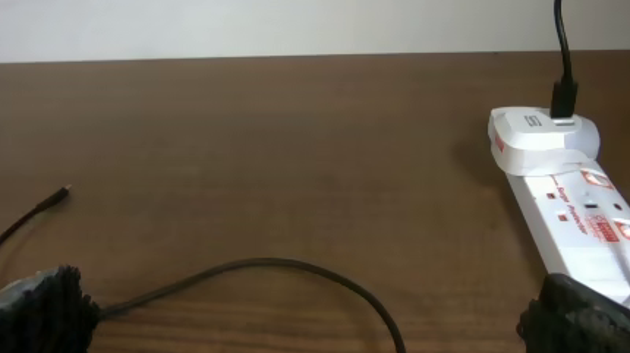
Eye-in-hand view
Distance from the claw tips to the white adapter @ <598, 246> is estimated at 261 millimeters.
